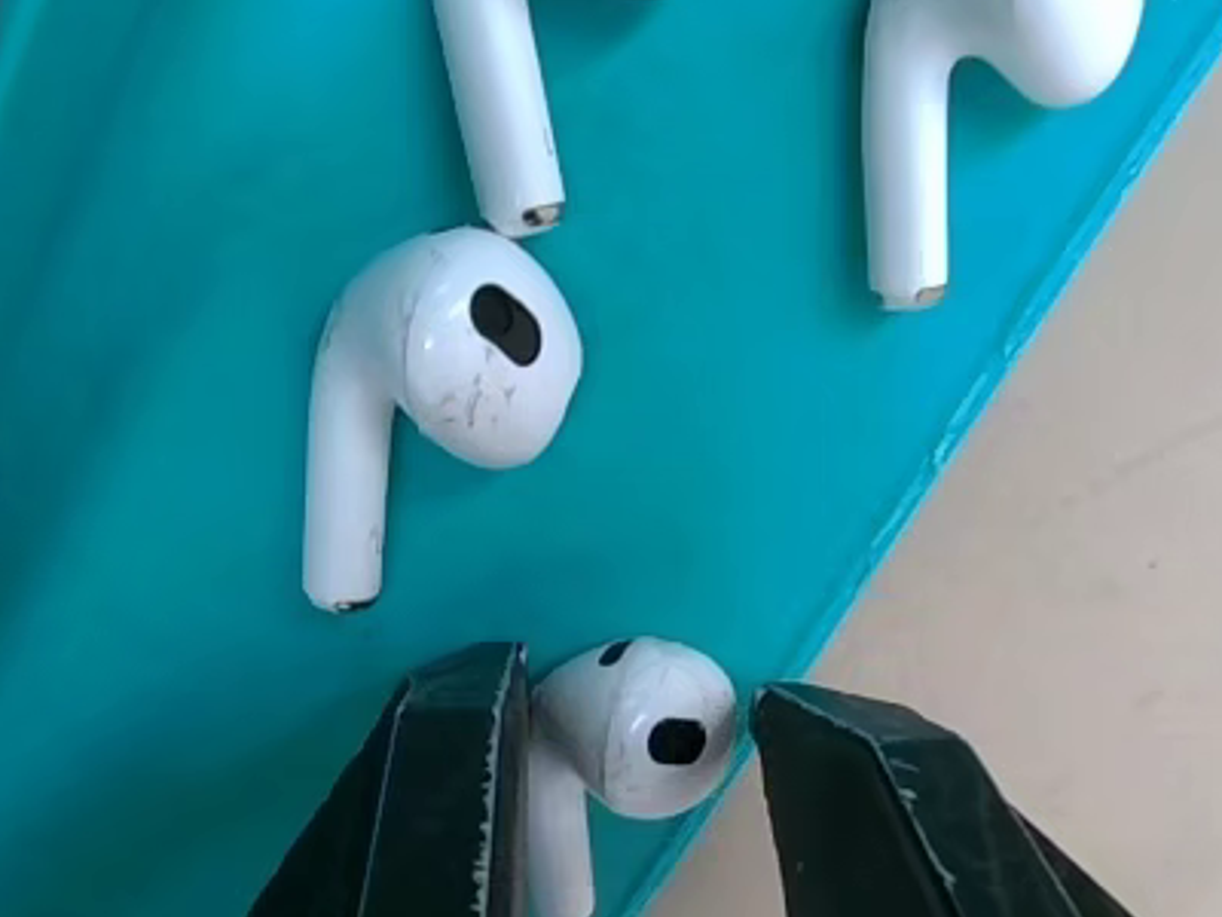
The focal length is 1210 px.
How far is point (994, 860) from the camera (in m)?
0.069
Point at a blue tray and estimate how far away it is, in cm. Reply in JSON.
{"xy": [50, 704], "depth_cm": 9.3}
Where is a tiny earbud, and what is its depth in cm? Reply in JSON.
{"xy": [450, 334], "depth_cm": 8.1}
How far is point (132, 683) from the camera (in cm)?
9.3
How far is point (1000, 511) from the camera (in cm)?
10.9
